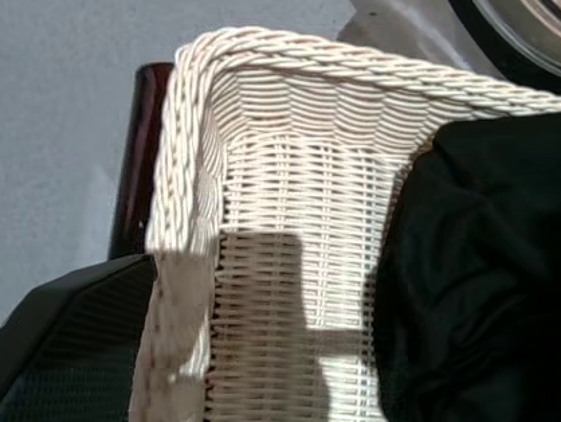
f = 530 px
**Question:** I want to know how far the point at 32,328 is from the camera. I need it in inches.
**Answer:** 3.0 inches

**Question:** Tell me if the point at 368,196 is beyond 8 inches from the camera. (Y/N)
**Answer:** Y

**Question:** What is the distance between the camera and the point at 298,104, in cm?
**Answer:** 25.0 centimetres

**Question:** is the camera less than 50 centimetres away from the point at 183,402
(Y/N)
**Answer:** Y

